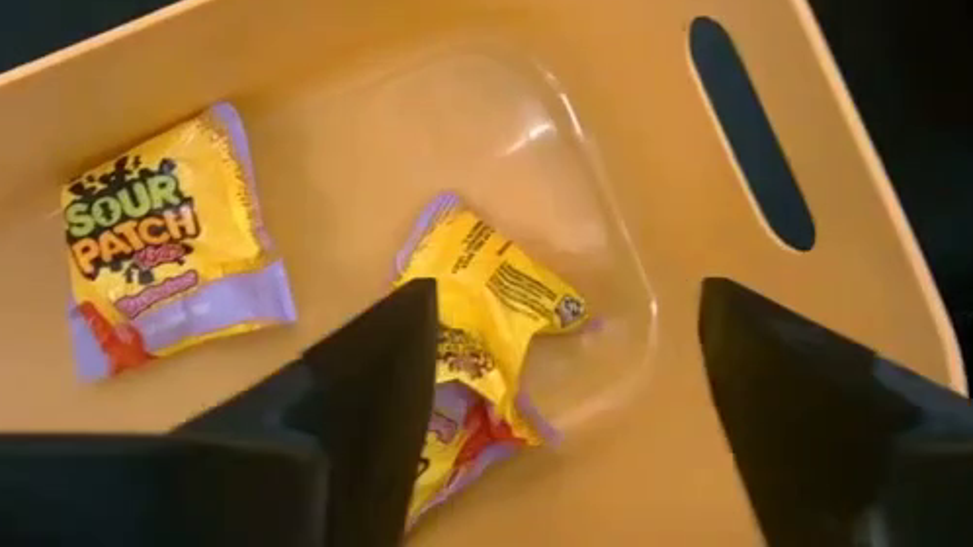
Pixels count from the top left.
Tell me the gap between the fingertips and the yellow packet at (174, 266). (in inches) Digits only.
6.0
